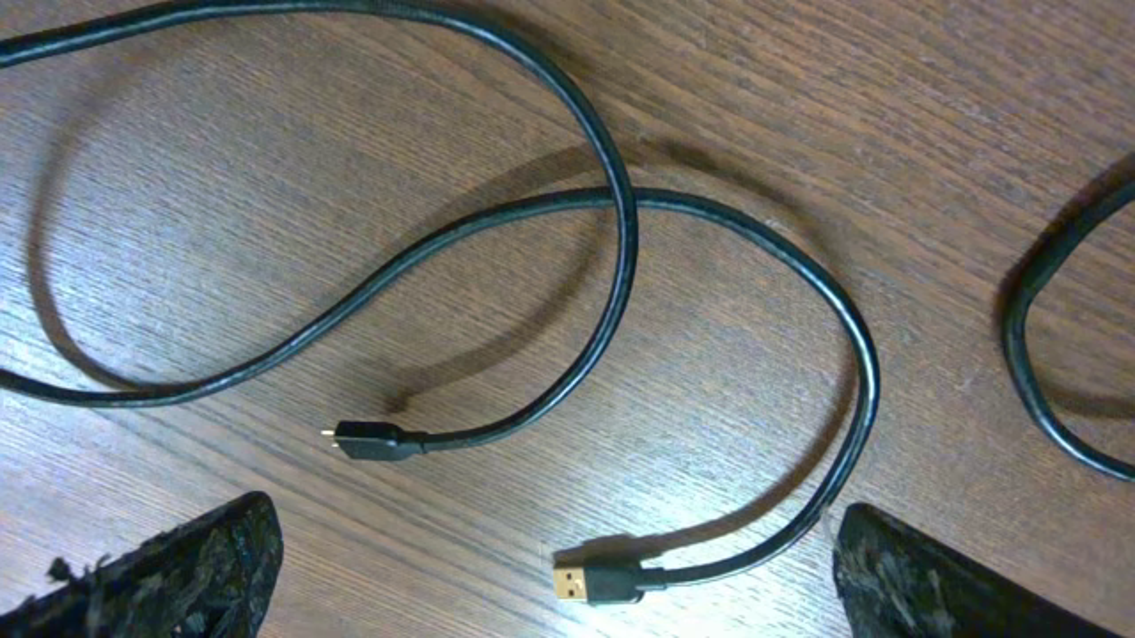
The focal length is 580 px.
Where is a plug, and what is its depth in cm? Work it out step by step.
Location: (367, 440)
Edges: (334, 441), (419, 441)
Apparent span = 419 - 334 = 85 px
True span ≈ 2.7 cm
Distance from the camera = focal length * true span / apparent span = 580 * 2.7 / 85 = 18.4 cm
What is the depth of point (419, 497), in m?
0.21
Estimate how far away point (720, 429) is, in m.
0.19
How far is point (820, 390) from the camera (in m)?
0.18
